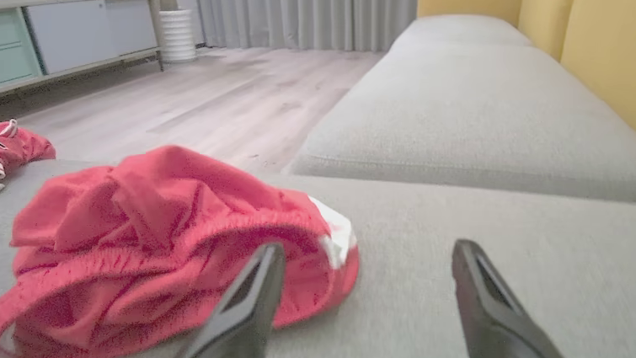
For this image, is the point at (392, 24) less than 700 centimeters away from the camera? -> Yes.
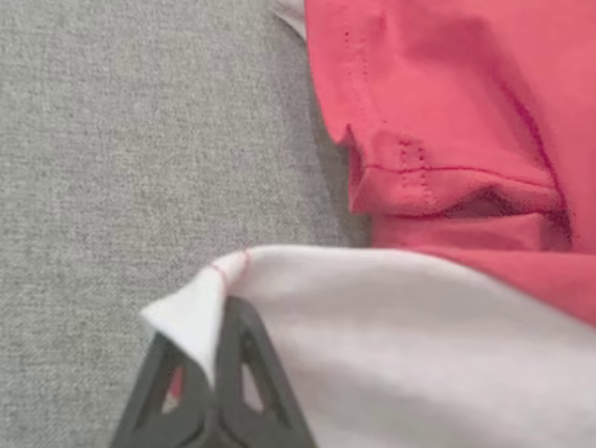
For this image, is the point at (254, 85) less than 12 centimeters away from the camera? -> No.
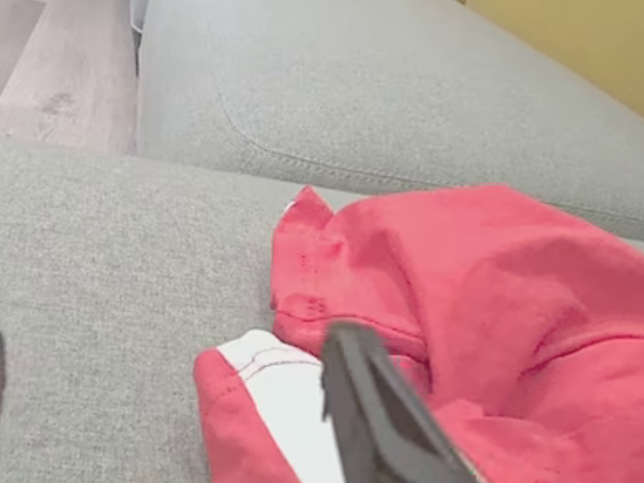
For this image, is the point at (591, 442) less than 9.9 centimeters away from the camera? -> No.
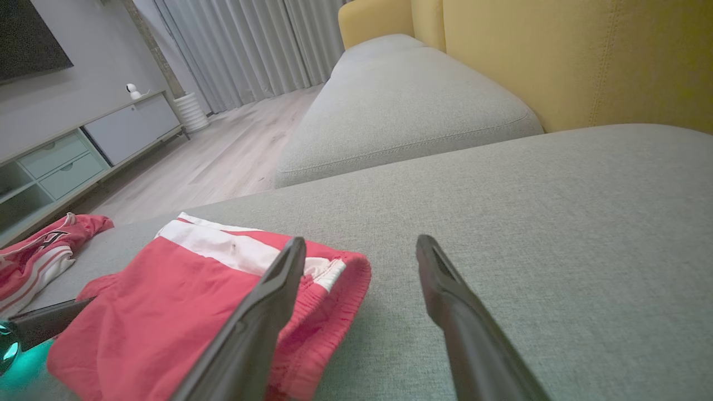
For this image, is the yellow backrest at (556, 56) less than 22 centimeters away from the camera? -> No.
